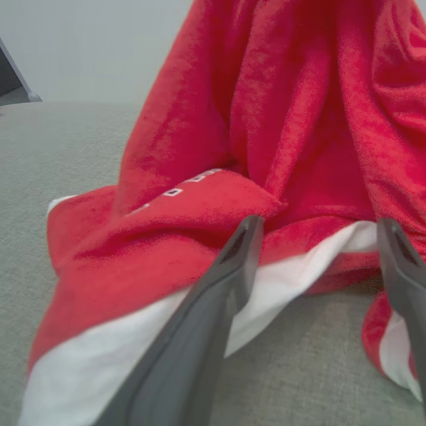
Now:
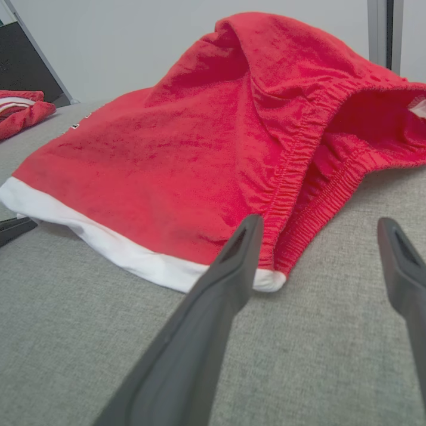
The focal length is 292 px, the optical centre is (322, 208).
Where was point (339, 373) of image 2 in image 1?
out of view
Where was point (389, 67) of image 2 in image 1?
hidden
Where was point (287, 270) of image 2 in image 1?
hidden
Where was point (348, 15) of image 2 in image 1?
hidden
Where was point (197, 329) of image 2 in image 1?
on the gripper
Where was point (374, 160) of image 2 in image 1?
moved
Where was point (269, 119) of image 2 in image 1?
moved
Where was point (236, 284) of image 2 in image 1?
on the gripper
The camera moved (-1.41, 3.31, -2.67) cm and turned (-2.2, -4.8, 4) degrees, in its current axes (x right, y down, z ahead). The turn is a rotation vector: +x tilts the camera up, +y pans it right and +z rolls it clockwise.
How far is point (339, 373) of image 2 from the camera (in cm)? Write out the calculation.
Same point in image 1: out of view, so can't triangulate
Depth by eye: about 12.1 cm
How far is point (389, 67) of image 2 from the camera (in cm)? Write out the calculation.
Same point in image 1: hidden, so can't triangulate
Depth by eye: about 59.8 cm
